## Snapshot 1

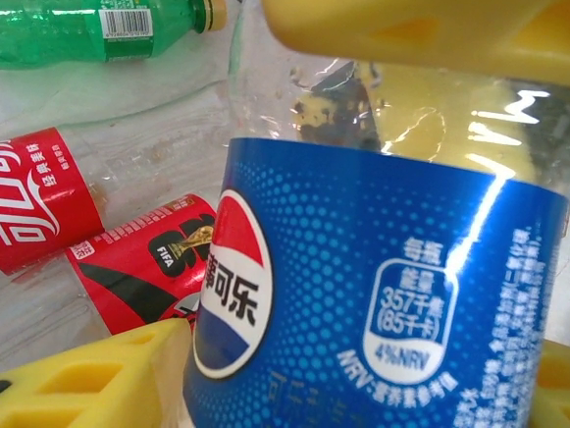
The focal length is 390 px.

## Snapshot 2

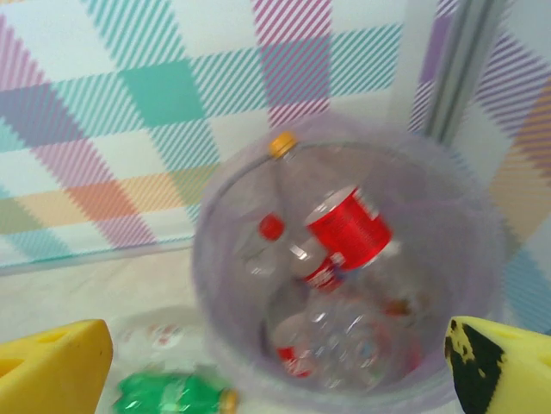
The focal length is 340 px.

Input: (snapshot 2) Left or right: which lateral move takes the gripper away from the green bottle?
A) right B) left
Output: A
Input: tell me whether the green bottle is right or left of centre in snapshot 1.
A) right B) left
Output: B
